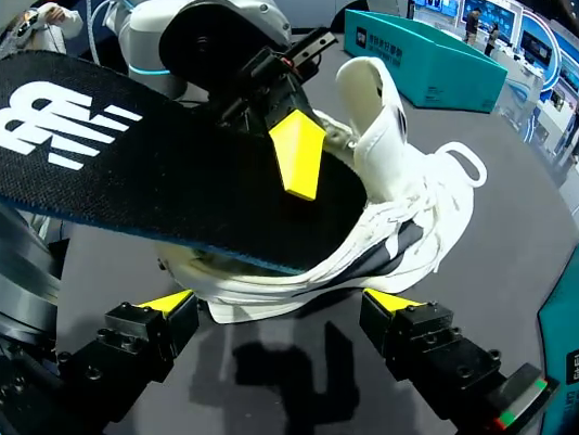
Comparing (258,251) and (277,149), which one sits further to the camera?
(277,149)

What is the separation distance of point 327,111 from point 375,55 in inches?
10.21

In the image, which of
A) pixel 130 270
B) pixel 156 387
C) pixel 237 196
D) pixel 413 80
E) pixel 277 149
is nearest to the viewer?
pixel 237 196

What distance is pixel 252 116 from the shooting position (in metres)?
0.138

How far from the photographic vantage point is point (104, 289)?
18.8cm

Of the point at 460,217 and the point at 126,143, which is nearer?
the point at 126,143

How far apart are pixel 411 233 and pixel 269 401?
0.555 ft

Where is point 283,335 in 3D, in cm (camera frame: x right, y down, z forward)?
(-0.4, 9.7, 17.2)

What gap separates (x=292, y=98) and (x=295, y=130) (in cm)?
2.4

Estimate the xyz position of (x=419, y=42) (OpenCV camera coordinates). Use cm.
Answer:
(23.5, -30.5, 26.9)

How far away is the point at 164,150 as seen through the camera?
68mm

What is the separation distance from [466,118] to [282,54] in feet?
1.495

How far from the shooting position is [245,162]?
9.5 cm

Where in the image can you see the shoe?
(404,167)

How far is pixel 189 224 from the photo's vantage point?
6.9cm

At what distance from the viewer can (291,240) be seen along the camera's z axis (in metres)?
0.099

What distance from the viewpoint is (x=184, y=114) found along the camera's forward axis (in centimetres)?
7.8

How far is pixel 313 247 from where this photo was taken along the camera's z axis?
0.353ft
